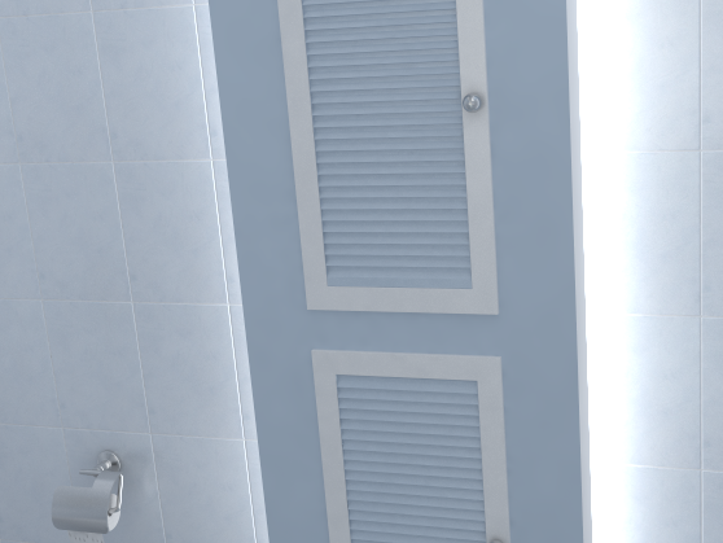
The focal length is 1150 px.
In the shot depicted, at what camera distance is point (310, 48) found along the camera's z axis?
2.21m

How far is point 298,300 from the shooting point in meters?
2.35

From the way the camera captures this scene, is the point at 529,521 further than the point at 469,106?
Yes

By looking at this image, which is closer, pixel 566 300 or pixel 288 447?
pixel 566 300

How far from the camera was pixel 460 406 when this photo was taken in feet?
7.50

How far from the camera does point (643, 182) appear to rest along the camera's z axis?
2240 millimetres

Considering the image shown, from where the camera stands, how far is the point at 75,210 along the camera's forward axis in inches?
108

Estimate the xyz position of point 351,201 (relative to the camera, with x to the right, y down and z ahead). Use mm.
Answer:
(-18, -137, 2258)

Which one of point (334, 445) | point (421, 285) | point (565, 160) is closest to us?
point (565, 160)

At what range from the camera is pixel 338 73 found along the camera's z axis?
2.20m

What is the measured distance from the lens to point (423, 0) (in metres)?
2.11

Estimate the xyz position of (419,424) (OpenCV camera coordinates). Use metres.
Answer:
(0.12, 0.31, 2.33)

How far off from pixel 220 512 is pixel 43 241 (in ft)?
2.55

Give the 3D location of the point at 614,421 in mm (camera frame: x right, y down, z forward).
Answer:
(533, 316, 2386)

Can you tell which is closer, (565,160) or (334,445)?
(565,160)

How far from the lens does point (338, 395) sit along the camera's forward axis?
2.37m

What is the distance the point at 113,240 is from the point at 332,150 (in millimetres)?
721

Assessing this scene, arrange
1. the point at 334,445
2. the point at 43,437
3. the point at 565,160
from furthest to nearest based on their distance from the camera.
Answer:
the point at 43,437, the point at 334,445, the point at 565,160

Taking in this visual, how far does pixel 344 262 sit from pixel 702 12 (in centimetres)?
83

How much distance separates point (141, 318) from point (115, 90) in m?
0.53

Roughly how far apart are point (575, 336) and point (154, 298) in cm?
105

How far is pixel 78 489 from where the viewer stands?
110 inches

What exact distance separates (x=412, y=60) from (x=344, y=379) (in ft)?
2.18
